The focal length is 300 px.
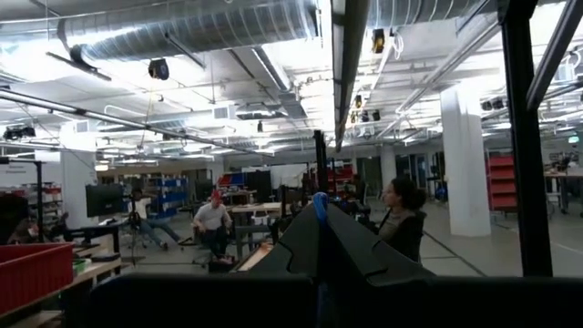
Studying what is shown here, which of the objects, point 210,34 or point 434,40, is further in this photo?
point 434,40

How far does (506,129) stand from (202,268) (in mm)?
5940

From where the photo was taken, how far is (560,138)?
4938 mm

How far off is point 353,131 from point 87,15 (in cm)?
409.2

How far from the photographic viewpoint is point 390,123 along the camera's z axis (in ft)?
17.088

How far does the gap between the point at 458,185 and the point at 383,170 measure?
1221mm

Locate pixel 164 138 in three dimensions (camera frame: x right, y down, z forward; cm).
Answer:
(-241.4, -53.0, 551.2)

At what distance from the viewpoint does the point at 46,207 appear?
3.481m

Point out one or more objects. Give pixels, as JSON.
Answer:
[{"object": "thin wire", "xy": [319, 202]}]

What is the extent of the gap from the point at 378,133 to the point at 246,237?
9.630ft

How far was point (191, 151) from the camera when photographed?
18.312ft

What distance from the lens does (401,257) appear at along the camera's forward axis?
6.6 cm

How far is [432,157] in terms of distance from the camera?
526.1cm

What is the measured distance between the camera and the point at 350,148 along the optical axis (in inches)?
210.84

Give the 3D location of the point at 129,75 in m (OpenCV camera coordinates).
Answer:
(-2.117, -1.181, 3.791)

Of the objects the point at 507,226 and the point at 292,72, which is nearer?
the point at 292,72

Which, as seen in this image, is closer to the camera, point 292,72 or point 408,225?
point 408,225

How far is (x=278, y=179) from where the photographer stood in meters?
5.281
